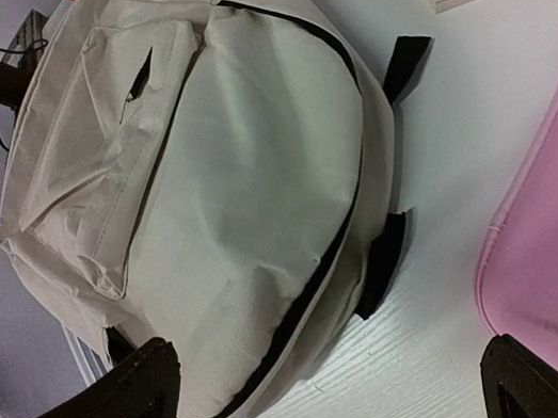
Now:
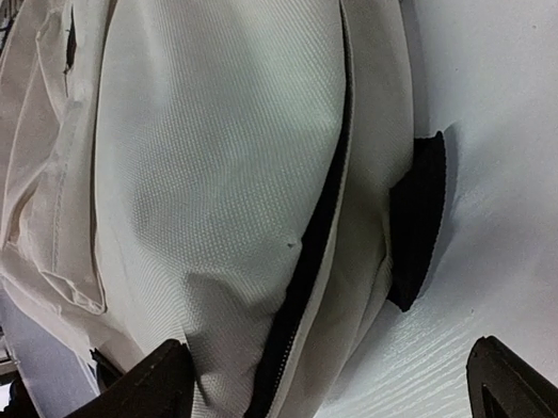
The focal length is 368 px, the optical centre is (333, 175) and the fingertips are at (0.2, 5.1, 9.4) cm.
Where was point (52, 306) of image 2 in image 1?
[68, 287]
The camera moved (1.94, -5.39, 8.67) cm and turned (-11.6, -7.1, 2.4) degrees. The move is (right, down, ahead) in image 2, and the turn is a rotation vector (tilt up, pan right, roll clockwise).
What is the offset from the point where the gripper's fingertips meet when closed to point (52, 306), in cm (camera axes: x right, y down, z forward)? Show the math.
Match in image 1: (68, 287)
Lens distortion: too large to triangulate
Depth ≈ 20.7 cm
Right of the camera ≈ -21.0 cm
Down from the camera ≈ 9.7 cm
Offset = (right, down, depth) - fingertips = (-21.0, 9.7, 20.7) - (0.2, 5.1, 9.4) = (-21.2, 4.6, 11.3) cm
Would the fingertips close on that exact spot? no
